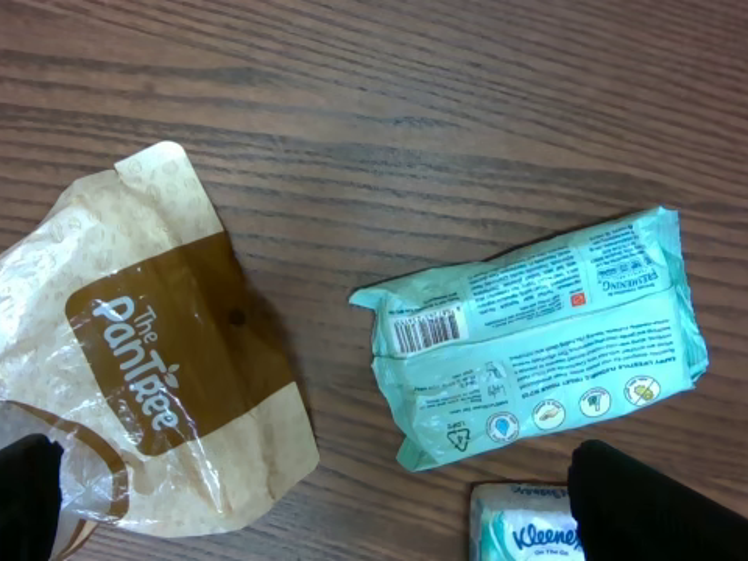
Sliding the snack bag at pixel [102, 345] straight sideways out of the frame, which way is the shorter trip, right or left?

Left.

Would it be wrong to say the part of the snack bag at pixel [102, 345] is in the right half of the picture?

Yes.

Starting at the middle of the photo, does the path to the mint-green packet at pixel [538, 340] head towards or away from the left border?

Away from.

